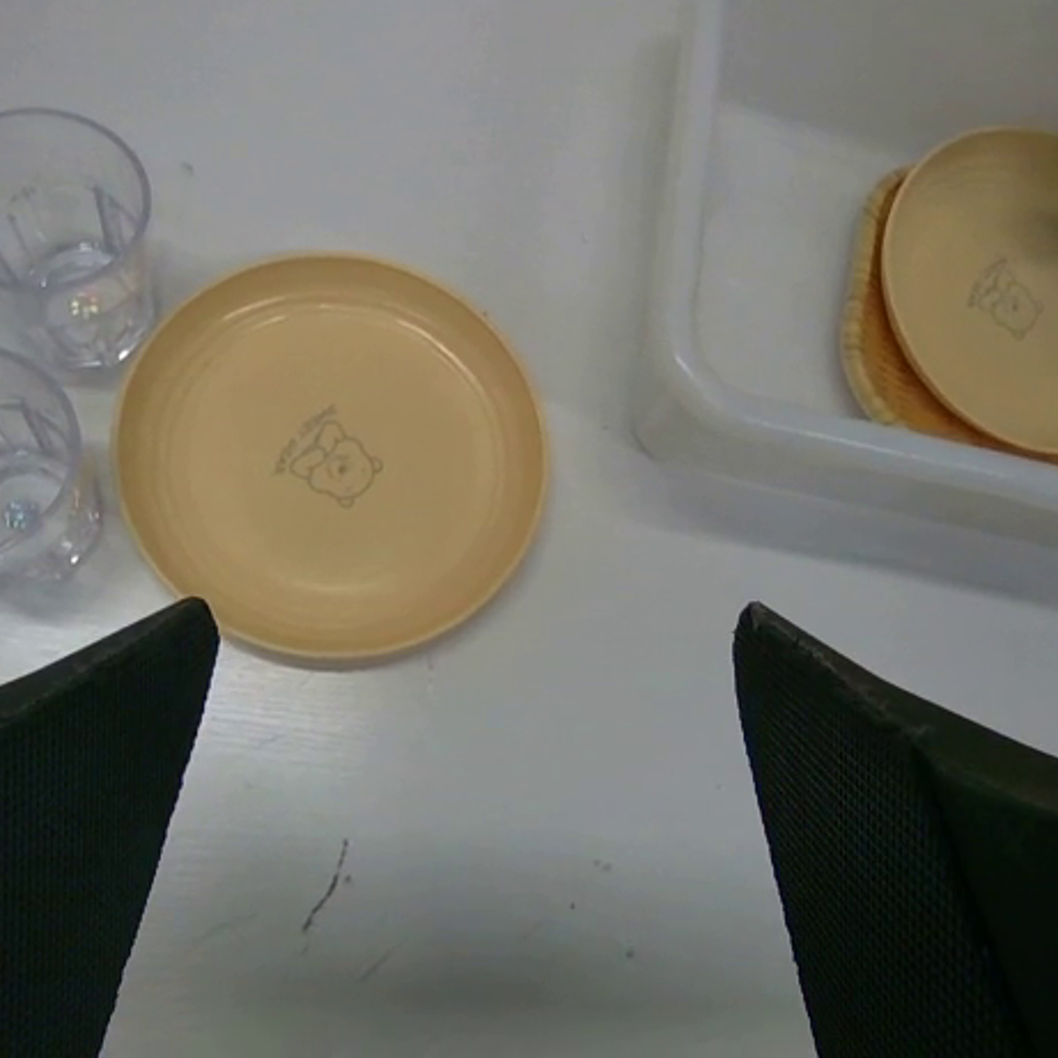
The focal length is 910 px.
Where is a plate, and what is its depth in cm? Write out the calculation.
Pixel: (329, 439)
Edges: (183, 308), (480, 605)
Size in the image = √((480 - 183)² + (605 - 308)²) = 420 px
Real size ≈ 19.6 cm
Distance = focal length · real size / size in the image = 910 · 19.6 / 420 = 42.5 cm
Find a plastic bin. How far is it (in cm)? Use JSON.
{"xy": [829, 69], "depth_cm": 52.9}
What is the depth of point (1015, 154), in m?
0.527
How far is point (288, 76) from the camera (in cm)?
48.5
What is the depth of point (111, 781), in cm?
11.0
